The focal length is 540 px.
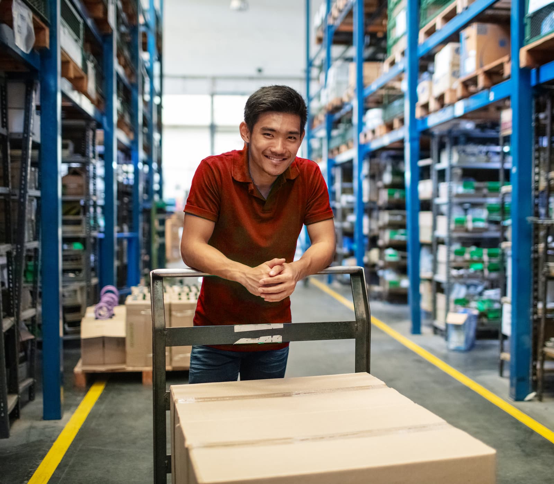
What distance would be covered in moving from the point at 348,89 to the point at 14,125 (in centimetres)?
772

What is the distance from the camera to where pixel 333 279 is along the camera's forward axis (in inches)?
527

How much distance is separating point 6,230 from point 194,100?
21013mm

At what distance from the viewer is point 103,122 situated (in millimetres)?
6859

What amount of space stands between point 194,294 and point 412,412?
4.22m

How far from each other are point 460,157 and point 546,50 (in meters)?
2.56

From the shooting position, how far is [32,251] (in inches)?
221

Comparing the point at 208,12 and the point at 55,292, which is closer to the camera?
the point at 55,292

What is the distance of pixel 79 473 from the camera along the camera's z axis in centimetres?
339

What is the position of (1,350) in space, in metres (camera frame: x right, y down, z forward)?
(-1.93, 0.76, 3.79)

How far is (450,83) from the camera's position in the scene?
6223 millimetres

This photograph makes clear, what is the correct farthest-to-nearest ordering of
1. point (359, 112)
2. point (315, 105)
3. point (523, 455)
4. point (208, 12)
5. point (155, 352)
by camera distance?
point (315, 105) → point (208, 12) → point (359, 112) → point (523, 455) → point (155, 352)

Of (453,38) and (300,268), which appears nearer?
(300,268)

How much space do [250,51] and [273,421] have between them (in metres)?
22.2

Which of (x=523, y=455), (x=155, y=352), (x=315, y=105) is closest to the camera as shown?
(x=155, y=352)

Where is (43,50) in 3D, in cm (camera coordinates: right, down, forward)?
(-179, -147, 415)

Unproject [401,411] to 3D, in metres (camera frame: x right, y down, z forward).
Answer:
(0.39, 0.53, 1.69)

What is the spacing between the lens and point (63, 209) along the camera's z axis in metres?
6.97

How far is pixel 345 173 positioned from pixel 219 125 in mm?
12688

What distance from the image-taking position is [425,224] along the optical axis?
801cm

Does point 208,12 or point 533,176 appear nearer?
point 533,176

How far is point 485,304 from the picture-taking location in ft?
22.5

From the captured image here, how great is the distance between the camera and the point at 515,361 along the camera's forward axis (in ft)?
15.6
